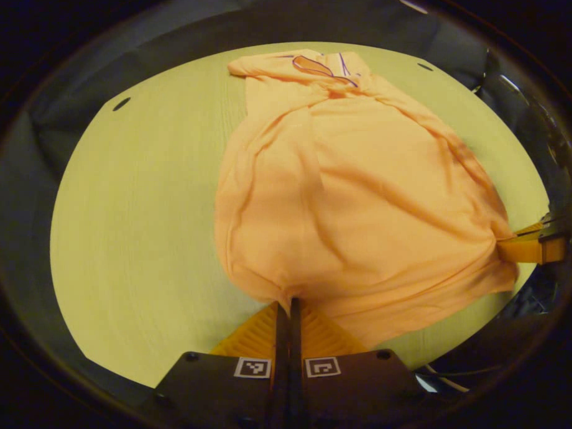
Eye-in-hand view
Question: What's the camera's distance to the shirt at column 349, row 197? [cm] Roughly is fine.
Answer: 17

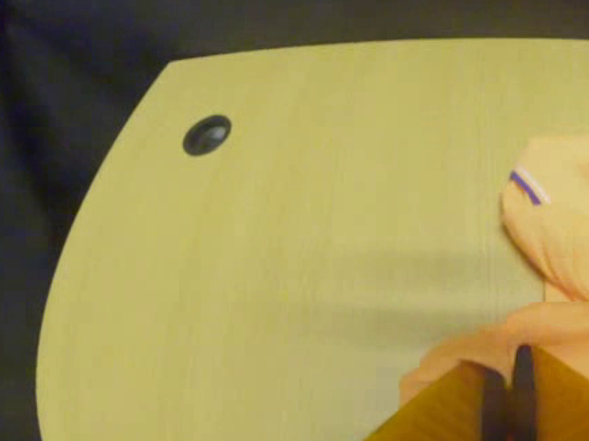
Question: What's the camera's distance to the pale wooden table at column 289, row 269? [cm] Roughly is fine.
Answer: 36

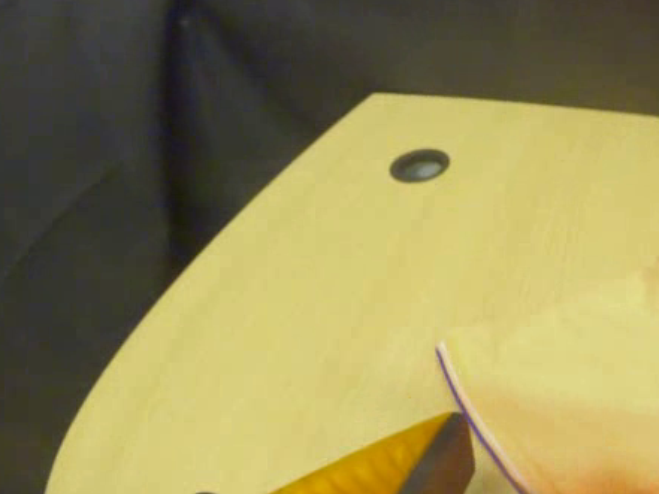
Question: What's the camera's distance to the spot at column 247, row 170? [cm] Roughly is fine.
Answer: 91

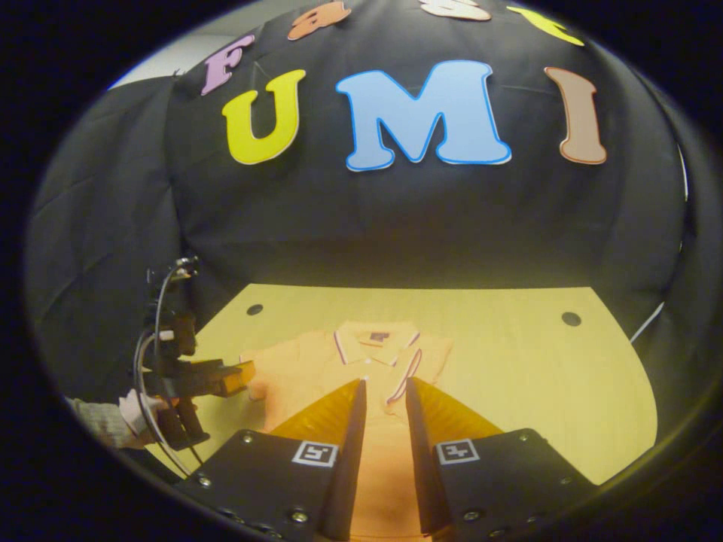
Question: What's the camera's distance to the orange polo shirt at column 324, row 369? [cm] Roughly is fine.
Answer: 42

